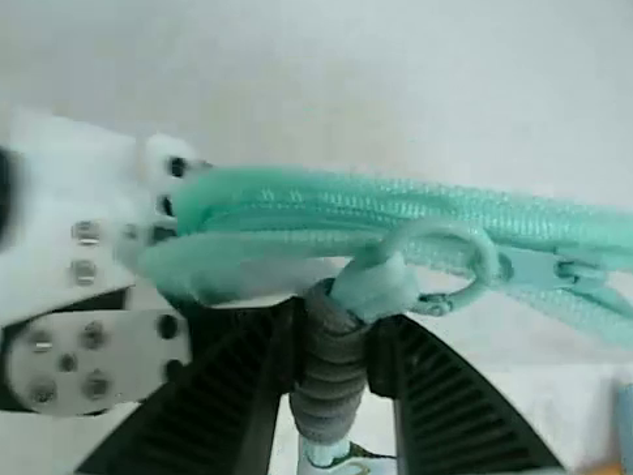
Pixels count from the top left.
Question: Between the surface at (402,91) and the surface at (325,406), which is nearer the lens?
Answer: The surface at (325,406)

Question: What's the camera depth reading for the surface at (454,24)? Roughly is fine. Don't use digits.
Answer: Forty centimetres

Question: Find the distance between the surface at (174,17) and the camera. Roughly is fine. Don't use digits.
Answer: Thirty-five centimetres

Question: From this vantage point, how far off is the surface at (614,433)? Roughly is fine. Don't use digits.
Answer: Thirty-four centimetres

